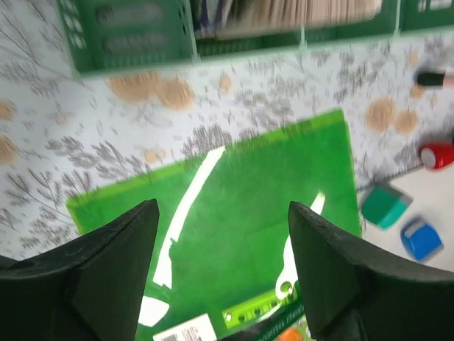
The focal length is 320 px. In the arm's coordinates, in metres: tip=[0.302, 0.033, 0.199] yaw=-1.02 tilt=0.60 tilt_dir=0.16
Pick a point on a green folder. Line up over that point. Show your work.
Green folder: pixel (224, 193)
Going straight down, the gripper lands at: (178, 128)
Error right in the image: about 0.048 m
Error up in the image: about -0.075 m
Image right, in the arm's axes = (cos(yaw), sin(yaw)) = (cos(-1.02), sin(-1.02)) = (0.523, -0.852)
Image up, in the arm's axes = (-sin(yaw), cos(yaw)) = (0.852, 0.523)
Move = error right * image right + error up * image up = 0.048 * (0.523, -0.852) + (-0.075) * (0.852, 0.523) = (-0.039, -0.080) m
Target = tip + move = (0.302, 0.033) + (-0.039, -0.080) = (0.263, -0.047) m
Distance to move = sqrt((-0.039)^2 + (-0.080)^2) = 0.089 m
Already lined up (within 0.02 m)? 0.089 >= 0.02, so no
